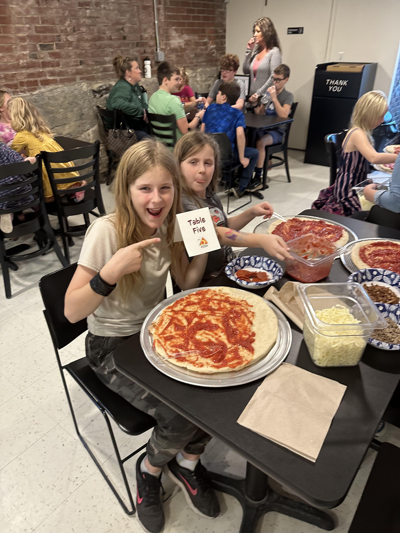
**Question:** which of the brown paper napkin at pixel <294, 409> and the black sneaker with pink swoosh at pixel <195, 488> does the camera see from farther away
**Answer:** The black sneaker with pink swoosh

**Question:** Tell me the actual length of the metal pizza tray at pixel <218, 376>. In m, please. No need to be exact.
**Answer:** 0.32m

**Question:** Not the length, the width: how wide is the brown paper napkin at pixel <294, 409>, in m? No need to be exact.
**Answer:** 0.21m

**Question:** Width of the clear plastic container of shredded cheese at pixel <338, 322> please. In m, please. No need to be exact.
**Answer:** 0.18m

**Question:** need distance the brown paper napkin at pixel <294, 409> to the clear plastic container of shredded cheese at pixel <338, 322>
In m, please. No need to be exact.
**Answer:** 0.23m

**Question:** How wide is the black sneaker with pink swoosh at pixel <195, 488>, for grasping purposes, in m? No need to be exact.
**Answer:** 0.09m

